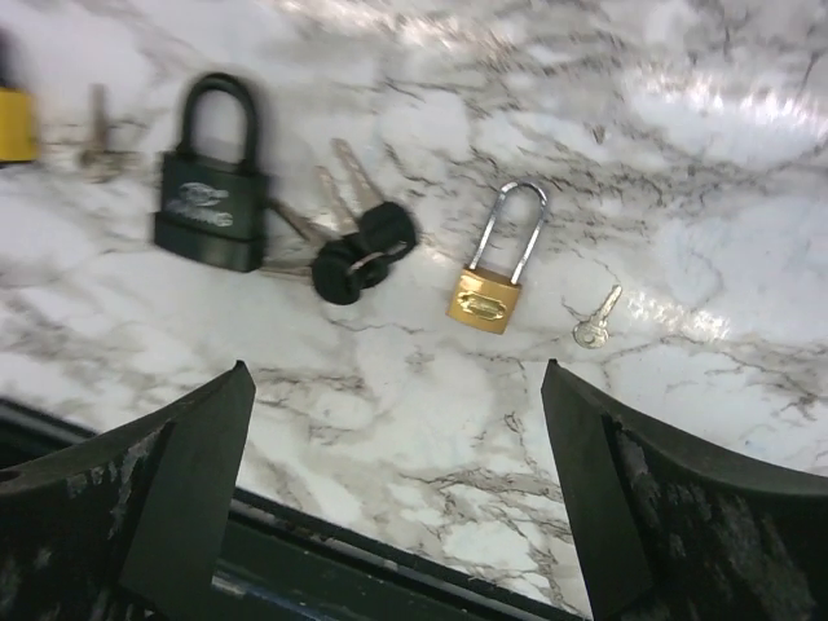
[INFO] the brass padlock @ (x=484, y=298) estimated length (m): 0.073
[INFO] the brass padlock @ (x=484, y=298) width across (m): 0.024
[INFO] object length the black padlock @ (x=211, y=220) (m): 0.089
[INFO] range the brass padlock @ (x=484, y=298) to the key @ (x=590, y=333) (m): 0.056
